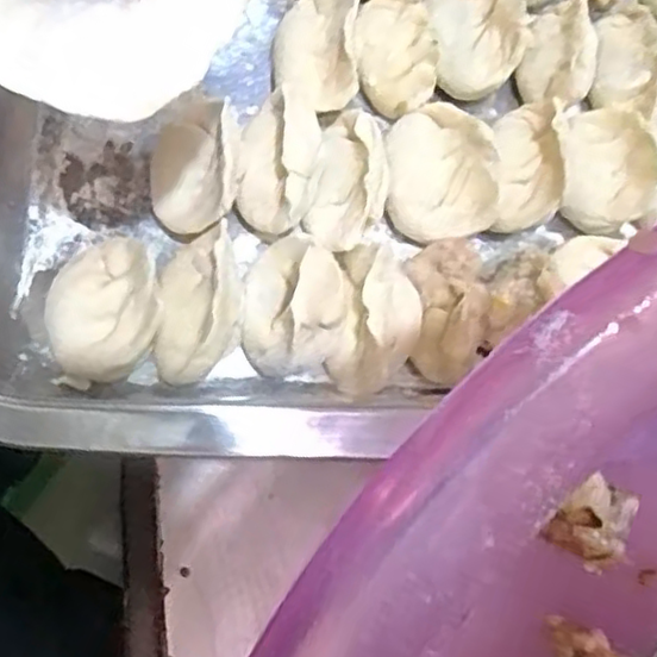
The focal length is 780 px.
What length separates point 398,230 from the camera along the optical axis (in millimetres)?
306

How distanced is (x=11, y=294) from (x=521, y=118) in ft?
0.688

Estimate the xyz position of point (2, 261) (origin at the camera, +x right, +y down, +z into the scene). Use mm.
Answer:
(-122, -25, 276)

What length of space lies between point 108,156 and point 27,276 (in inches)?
2.31

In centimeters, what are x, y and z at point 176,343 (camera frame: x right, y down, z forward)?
(-5.4, 0.5, 27.0)

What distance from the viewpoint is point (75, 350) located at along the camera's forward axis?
0.255 metres

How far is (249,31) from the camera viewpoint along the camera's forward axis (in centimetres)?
33.0

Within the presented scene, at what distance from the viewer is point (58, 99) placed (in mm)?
185

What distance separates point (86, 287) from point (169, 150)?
0.062 meters

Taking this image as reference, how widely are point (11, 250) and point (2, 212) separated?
0.048 feet

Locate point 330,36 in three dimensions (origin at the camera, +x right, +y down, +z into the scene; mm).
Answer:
(0, -117, 302)

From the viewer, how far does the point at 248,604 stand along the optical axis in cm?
27.0

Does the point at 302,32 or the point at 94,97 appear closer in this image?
the point at 94,97

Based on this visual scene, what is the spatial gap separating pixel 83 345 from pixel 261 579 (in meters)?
0.097

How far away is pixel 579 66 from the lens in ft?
1.044

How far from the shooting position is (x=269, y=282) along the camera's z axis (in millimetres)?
279

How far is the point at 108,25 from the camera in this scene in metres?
0.195

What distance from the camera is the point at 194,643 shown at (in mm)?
264
